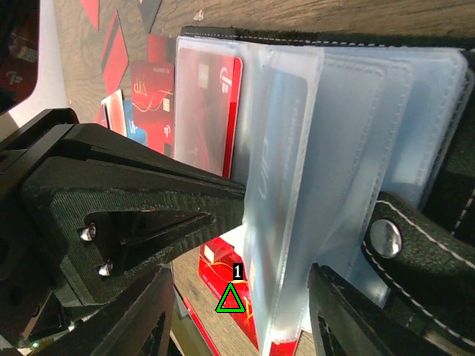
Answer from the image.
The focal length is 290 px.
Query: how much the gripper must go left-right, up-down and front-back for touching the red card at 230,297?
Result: Left: 6 mm; down: 65 mm; forward: 53 mm.
